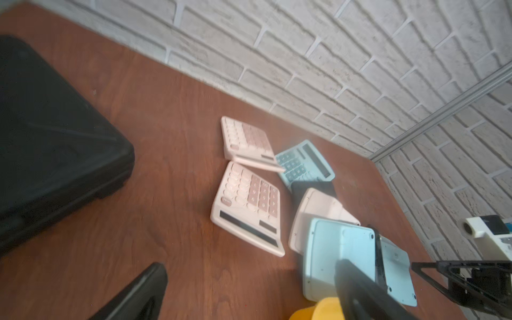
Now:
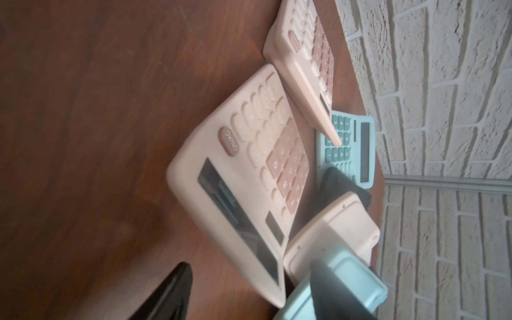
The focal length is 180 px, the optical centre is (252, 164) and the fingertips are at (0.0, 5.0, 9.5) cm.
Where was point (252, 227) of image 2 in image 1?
[254, 229]
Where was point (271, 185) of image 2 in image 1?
[255, 209]
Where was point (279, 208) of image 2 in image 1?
[266, 217]
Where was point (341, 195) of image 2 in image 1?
[304, 193]
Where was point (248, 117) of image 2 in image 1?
[229, 188]
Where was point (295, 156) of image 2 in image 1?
[264, 190]
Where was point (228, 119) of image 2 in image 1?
[222, 193]
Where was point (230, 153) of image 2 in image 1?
[228, 205]
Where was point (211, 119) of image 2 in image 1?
[216, 197]
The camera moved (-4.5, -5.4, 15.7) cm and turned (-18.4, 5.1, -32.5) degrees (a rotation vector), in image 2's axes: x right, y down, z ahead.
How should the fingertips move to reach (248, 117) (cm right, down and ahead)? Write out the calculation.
Match in image 1: (229, 188)
Lens distortion: small, but non-square pixels can throw off triangulation
Estimated depth ≈ 12.5 cm
Right of the camera ≈ -0.3 cm
Down from the camera ≈ -3.1 cm
From the fingertips = (right, down, depth) − fingertips = (-0.3, -3.1, 12.5) − (0.0, 5.0, 9.5) = (-0.3, -8.1, 3.0) cm
Between the fingers? no
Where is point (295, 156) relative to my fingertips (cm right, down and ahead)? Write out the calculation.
Match in image 1: (264, 190)
Lens distortion: small, but non-square pixels can throw off triangulation
Estimated depth ≈ 17.6 cm
Right of the camera = (x − centre x) × depth ÷ focal length = (295 − 252) × 17.6 ÷ 180 = 4.2 cm
Down from the camera = (y − centre y) × depth ÷ focal length = (156 − 164) × 17.6 ÷ 180 = -0.8 cm
From the fingertips = (right, down, depth) − fingertips = (4.2, -0.8, 17.6) − (0.0, 5.0, 9.5) = (4.2, -5.8, 8.1) cm
Between the fingers? no
